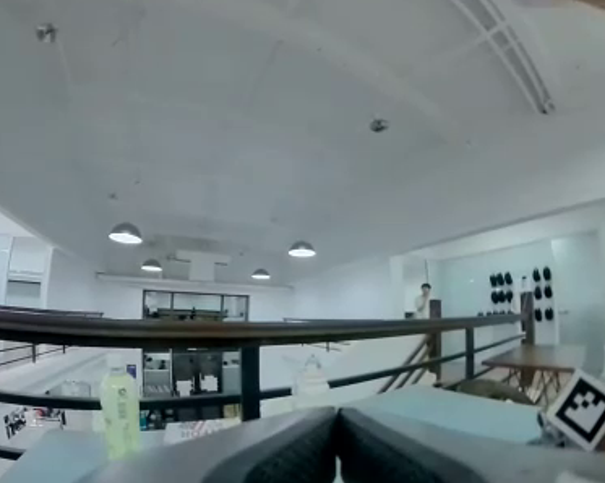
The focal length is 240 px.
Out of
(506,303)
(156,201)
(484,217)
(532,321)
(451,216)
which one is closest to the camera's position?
(532,321)

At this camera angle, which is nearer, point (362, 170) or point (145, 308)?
point (362, 170)

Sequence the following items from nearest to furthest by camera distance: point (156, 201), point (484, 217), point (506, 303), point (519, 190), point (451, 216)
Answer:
point (519, 190)
point (484, 217)
point (451, 216)
point (506, 303)
point (156, 201)

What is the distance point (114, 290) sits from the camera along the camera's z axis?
5.864 metres

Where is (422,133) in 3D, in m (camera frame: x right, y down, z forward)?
(1.770, -1.720, 3.439)

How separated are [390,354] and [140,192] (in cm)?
531.9

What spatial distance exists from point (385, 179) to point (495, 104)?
2.327 m

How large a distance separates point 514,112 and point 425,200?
1901 mm

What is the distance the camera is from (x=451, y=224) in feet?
10.987

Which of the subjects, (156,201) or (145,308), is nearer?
(156,201)

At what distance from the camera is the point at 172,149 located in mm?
3868

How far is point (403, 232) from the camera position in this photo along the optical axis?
4124 mm

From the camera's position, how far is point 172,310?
6109 millimetres

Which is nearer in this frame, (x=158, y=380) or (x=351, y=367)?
(x=351, y=367)

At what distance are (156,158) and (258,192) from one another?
2.048 meters

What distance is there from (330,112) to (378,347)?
10.726ft

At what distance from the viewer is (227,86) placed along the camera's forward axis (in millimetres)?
2908

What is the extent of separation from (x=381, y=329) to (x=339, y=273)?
4.839 m

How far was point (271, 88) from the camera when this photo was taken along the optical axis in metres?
2.958

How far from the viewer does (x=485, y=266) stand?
444.2 centimetres

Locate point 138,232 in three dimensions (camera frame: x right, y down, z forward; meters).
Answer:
(-2.634, -0.221, 3.705)

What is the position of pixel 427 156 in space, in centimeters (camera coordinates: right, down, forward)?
(206.6, -152.4, 384.7)

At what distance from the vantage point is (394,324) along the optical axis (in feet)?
3.219
